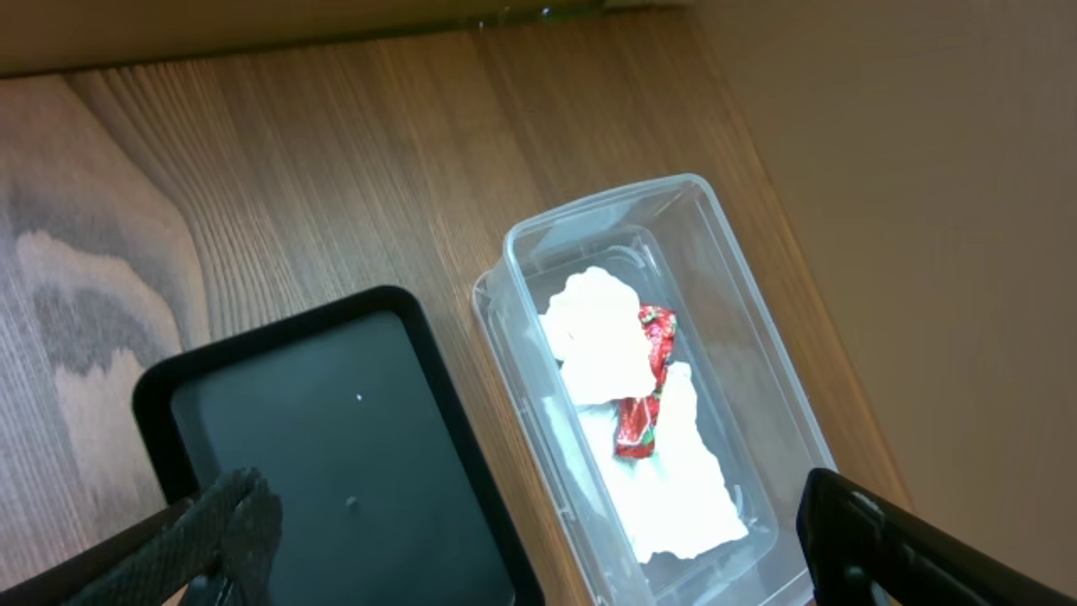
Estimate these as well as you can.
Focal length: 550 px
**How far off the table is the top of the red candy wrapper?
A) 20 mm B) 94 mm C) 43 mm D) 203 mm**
C

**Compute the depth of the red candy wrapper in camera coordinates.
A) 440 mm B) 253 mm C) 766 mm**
A

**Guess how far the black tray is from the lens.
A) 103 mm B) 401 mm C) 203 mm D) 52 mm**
B

